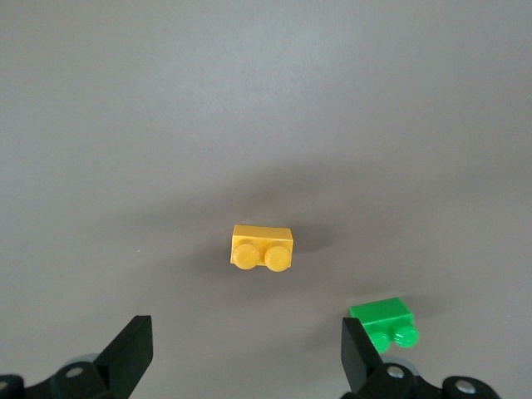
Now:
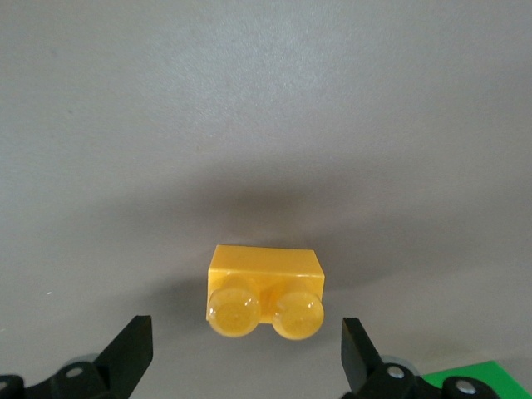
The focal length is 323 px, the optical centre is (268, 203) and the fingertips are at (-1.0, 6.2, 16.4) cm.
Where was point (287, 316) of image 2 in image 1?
[273, 259]
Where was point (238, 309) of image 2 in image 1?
[249, 255]
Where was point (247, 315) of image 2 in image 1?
[253, 258]
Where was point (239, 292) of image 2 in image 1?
[249, 246]
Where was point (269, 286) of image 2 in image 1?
[264, 244]
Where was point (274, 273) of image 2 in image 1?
[267, 238]
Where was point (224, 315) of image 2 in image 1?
[241, 258]
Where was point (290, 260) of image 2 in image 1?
[275, 232]
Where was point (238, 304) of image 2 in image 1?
[249, 252]
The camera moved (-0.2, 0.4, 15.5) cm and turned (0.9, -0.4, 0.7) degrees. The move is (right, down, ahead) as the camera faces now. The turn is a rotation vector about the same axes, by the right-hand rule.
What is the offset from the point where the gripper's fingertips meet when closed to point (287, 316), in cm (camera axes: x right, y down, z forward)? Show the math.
In image 1: (273, 259)
Lens distortion: small
Corrected for the turn = (273, 259) rotated by (-0.9, 0.4, -0.7) degrees = (276, 264)
Disparity in y = 264 - 316 = -52 px
Pixels from centre = 264 - 203 = 61 px
Depth = (focal length * move down - pixels from centre * move ahead) / disparity = (323 * 0.4 - 61 * 15.5) / (-52) = (129.2 - 945.5) / (-52) = -816.3 / (-52) = 15.7 cm
Right of the camera = (x - centre x) * depth / focal length = (287 - 268) * 15.7 / 323 = 0.9 cm
Down from the camera = (y - centre y) * depth / focal length = (316 - 203) * 15.7 / 323 = 5.5 cm
Offset = (right, down, depth) - fingertips = (0.9, 5.5, 15.7) - (-1.0, 6.2, 16.4) = (1.9, -0.7, -0.7) cm
Between the fingers? yes
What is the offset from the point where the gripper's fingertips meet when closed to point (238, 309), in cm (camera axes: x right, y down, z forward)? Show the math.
In image 1: (249, 255)
Lens distortion: small
Corrected for the turn = (249, 255) rotated by (-0.9, 0.4, -0.7) degrees = (252, 260)
Disparity in y = 260 - 309 = -49 px
Pixels from centre = 260 - 203 = 57 px
Depth = (focal length * move down - pixels from centre * move ahead) / disparity = (323 * 0.4 - 57 * 15.5) / (-49) = (129.2 - 883.5) / (-49) = -754.3 / (-49) = 15.4 cm
Right of the camera = (x - centre x) * depth / focal length = (238 - 268) * 15.4 / 323 = -1.4 cm
Down from the camera = (y - centre y) * depth / focal length = (309 - 203) * 15.4 / 323 = 5.1 cm
Offset = (right, down, depth) - fingertips = (-1.4, 5.1, 15.4) - (-1.0, 6.2, 16.4) = (-0.4, -1.1, -1.0) cm
Between the fingers? maybe
